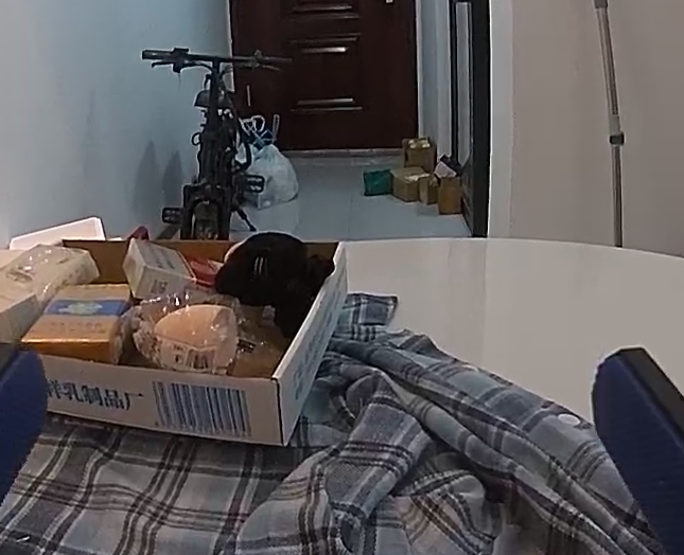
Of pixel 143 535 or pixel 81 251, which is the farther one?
pixel 81 251

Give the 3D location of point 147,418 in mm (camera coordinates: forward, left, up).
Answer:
(325, 99, -76)

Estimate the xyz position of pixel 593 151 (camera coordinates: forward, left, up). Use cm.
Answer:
(153.2, -63.4, 29.7)

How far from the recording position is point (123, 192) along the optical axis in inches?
91.58

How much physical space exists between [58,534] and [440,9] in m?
3.443

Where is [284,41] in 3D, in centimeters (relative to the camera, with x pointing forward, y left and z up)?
(404.7, 37.2, 153.1)

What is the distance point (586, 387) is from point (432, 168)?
118.96 inches

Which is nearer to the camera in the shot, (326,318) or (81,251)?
(326,318)

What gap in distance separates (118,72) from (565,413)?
7.366 ft

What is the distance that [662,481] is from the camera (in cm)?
8.6

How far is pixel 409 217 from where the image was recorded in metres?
3.086

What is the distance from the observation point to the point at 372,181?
3515 millimetres

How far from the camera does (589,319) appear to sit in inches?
17.95

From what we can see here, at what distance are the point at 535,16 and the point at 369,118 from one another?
9.346 feet

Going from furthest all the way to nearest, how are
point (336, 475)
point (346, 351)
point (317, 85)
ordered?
point (317, 85) > point (346, 351) > point (336, 475)

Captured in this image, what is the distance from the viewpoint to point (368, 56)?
407.3 cm

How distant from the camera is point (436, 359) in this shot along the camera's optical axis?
372 mm

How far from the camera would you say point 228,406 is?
0.310m

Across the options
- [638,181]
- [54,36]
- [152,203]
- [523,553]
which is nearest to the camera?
[523,553]

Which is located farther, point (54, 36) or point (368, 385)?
point (54, 36)

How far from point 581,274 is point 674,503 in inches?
18.72

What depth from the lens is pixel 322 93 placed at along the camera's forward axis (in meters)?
4.175

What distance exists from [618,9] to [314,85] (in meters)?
2.956
